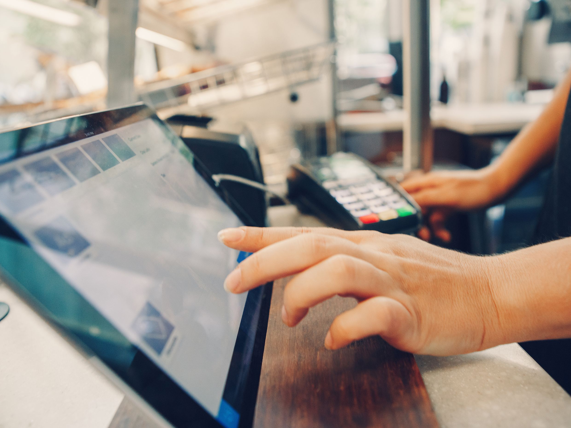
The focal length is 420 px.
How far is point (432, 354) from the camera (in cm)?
26.1
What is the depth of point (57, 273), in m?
0.195
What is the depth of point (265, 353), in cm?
25.9
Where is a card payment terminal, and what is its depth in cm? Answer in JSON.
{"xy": [352, 195], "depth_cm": 42.2}
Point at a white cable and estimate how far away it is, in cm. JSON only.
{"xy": [247, 183], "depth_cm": 39.4}
